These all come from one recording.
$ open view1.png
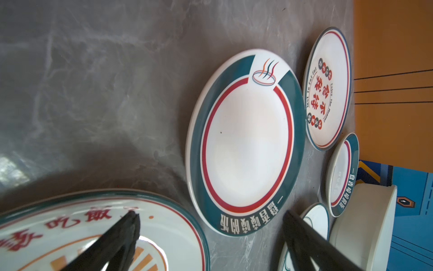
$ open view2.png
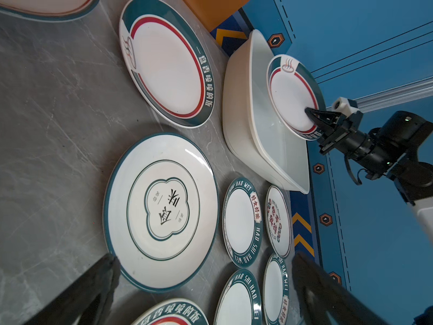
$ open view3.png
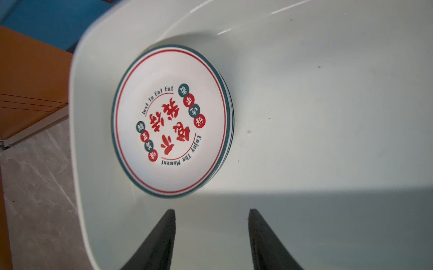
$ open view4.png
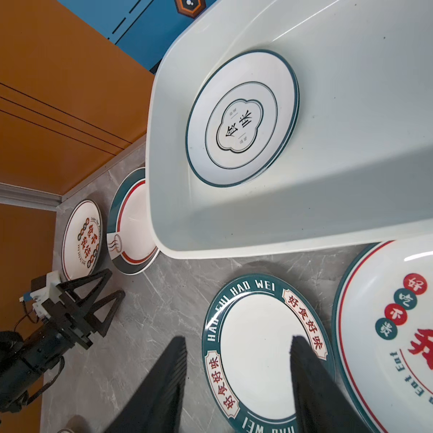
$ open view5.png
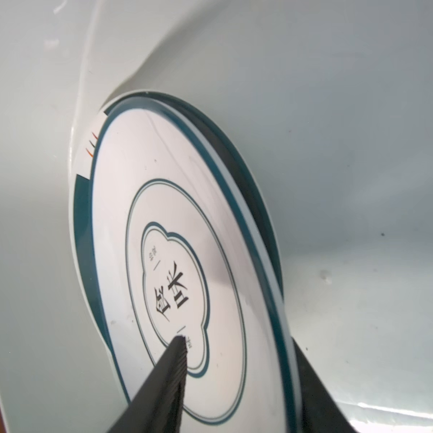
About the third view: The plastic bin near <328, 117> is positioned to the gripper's right.
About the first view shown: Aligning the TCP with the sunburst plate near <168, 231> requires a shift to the left.
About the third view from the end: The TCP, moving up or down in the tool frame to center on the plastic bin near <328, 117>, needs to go 2.2 cm up.
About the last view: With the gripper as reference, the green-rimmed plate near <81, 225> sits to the left.
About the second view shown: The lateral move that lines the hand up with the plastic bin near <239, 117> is 7.5 cm to the right.
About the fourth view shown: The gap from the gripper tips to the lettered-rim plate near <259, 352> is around 24.9 cm.
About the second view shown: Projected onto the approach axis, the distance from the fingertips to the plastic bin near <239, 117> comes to 30.8 cm.
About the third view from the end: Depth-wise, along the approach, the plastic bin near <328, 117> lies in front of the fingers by 10.0 cm.
